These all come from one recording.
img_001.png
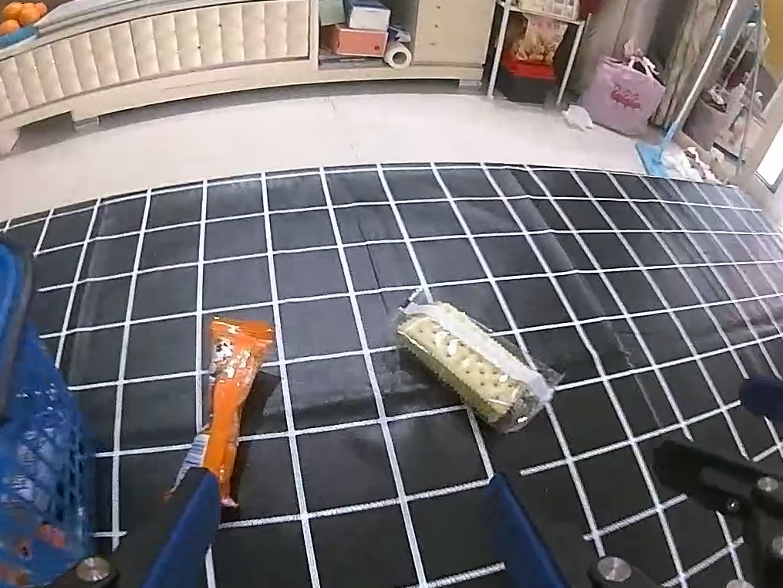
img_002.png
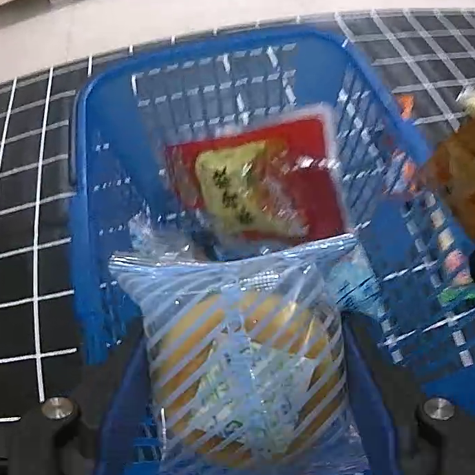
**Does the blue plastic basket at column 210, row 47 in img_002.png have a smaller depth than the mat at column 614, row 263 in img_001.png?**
Yep

